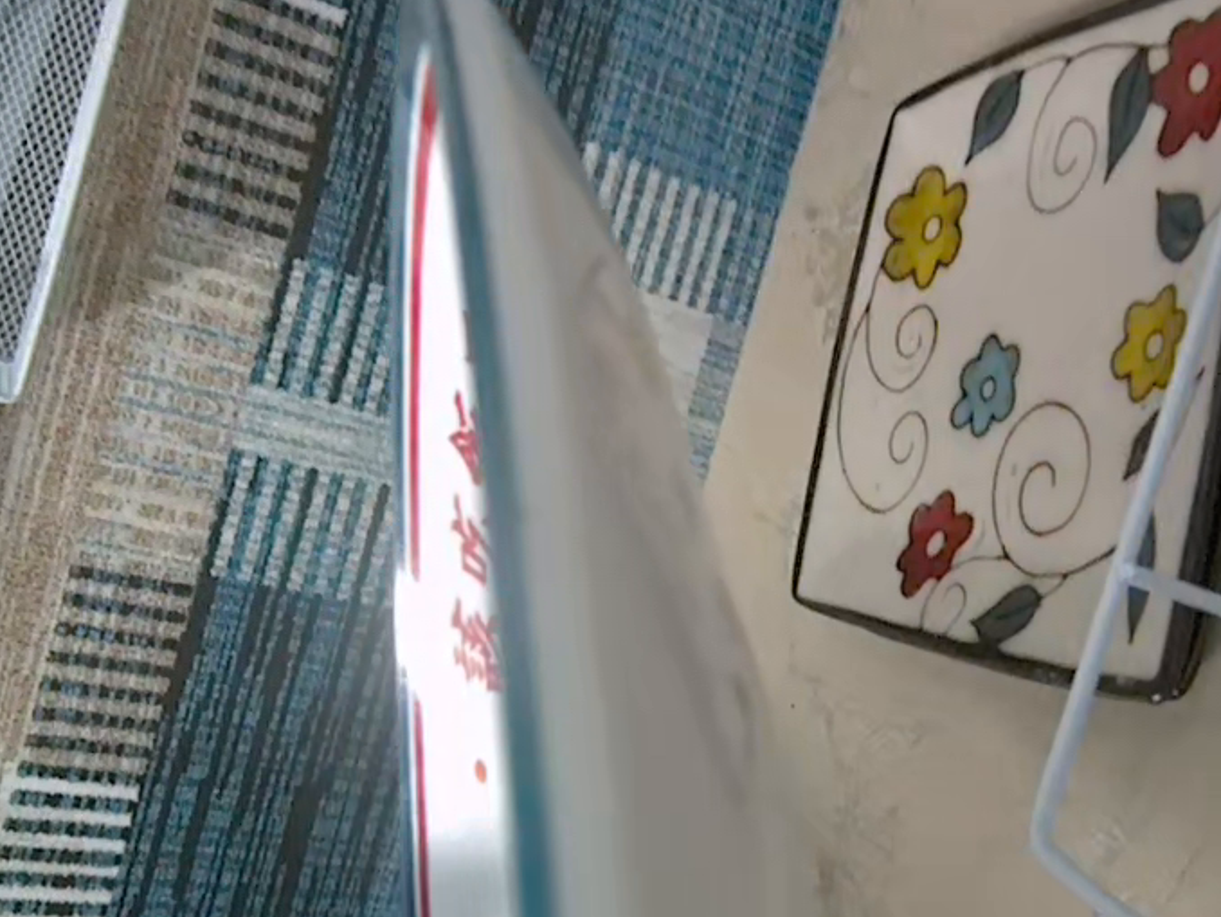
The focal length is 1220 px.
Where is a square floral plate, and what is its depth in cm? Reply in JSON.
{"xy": [1061, 164], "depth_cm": 44.1}
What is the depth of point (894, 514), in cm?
47.9
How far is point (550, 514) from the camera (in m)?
0.07
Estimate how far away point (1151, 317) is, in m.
0.38
